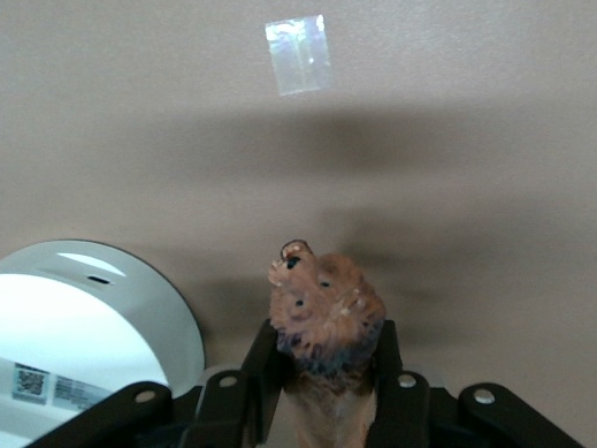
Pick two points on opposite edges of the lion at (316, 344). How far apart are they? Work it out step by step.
Actual size: about 3.1 cm
Edge pixels: (277, 344), (376, 344)
Size in pixels = 376 - 277 = 99 px
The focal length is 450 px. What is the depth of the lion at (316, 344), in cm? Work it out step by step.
Distance from the camera = focal length * actual size / size in pixels = 450 * 3.1 / 99 = 14.1 cm
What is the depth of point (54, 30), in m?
0.18
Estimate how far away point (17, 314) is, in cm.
17.7
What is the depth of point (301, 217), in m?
0.20
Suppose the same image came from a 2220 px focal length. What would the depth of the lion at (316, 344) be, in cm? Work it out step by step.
Distance from the camera = focal length * actual size / size in pixels = 2220 * 3.1 / 99 = 69.5 cm
